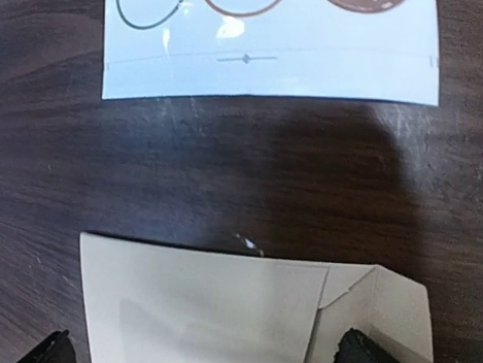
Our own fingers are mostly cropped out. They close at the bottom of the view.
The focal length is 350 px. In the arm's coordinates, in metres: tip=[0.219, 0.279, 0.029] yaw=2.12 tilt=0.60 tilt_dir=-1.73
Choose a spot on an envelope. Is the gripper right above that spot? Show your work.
Envelope: at (199, 334)
Where the gripper would land: (232, 329)
Offset right in the image ≈ -0.013 m
Offset up in the image ≈ -0.005 m
Image right, in the arm's axes = (cos(yaw), sin(yaw)) = (cos(2.12), sin(2.12)) = (-0.522, 0.853)
Image up, in the arm's axes = (-sin(yaw), cos(yaw)) = (-0.853, -0.522)
Move = offset right × image right + offset up × image up = -0.013 × (-0.522, 0.853) + (-0.005) × (-0.853, -0.522) = (0.011, -0.008) m
Goal = tip + move = (0.219, 0.279) + (0.011, -0.008) = (0.230, 0.271) m
Distance to move = √(0.011² + (-0.008)²) = 0.014 m
Lined up (within 0.02 m)? 0.014 < 0.02, so yes
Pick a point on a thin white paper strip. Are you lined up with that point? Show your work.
Thin white paper strip: at (185, 35)
Where the gripper would land: (232, 329)
Offset right in the image ≈ -0.015 m
Offset up in the image ≈ 0.098 m
Image right, in the arm's axes = (cos(yaw), sin(yaw)) = (cos(2.12), sin(2.12)) = (-0.522, 0.853)
Image up, in the arm's axes = (-sin(yaw), cos(yaw)) = (-0.853, -0.522)
Move = offset right × image right + offset up × image up = -0.015 × (-0.522, 0.853) + 0.098 × (-0.853, -0.522) = (-0.076, -0.064) m
Goal = tip + move = (0.219, 0.279) + (-0.076, -0.064) = (0.143, 0.215) m
Distance to move = √((-0.076)² + (-0.064)²) = 0.099 m
Lined up (within 0.02 m)? 0.099 ≥ 0.02, so no
